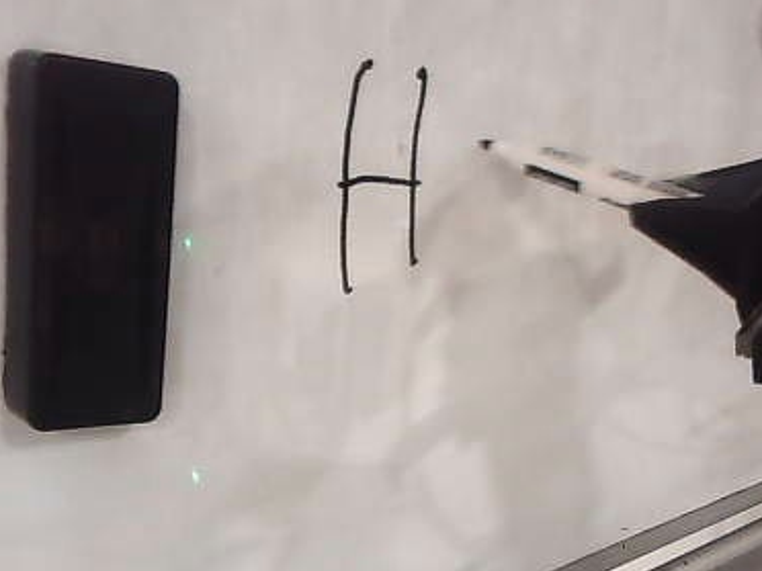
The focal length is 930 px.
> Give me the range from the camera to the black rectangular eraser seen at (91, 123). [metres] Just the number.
0.305
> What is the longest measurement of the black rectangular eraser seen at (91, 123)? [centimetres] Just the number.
12.5
